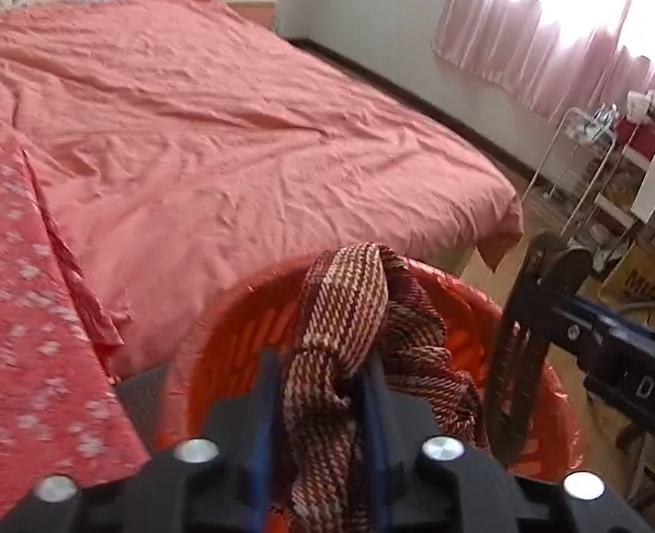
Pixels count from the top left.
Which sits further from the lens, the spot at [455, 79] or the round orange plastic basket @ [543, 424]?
the spot at [455, 79]
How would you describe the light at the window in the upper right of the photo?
Very bright and overexposed.
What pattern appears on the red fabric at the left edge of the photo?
The red fabric has a pattern of small, pale flowers.
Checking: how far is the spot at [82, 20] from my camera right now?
roughly 132 centimeters
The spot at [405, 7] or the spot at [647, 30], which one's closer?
the spot at [647, 30]
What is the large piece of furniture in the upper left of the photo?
It is a bed.
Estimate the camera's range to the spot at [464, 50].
roughly 215 centimeters
